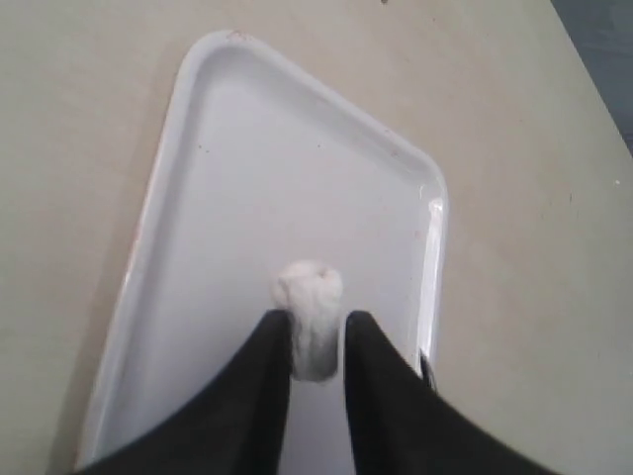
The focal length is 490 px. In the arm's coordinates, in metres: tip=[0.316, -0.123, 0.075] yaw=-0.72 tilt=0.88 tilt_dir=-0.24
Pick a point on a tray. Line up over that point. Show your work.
Tray: at (273, 173)
Going straight down, the gripper lands at: (158, 304)
Error right in the image ≈ 0.057 m
Error up in the image ≈ 0.050 m
Image right, in the arm's axes = (cos(yaw), sin(yaw)) = (cos(-0.72), sin(-0.72)) = (0.752, -0.659)
Image up, in the arm's axes = (-sin(yaw), cos(yaw)) = (0.659, 0.752)
Move = error right × image right + error up × image up = 0.057 × (0.752, -0.659) + 0.050 × (0.659, 0.752) = (0.076, 0.000) m
Target = tip + move = (0.316, -0.123) + (0.076, 0.000) = (0.392, -0.123) m
Length of the move = √(0.076² + 0.000²) = 0.076 m
Lined up already (within 0.02 m)? 0.076 ≥ 0.02, so no
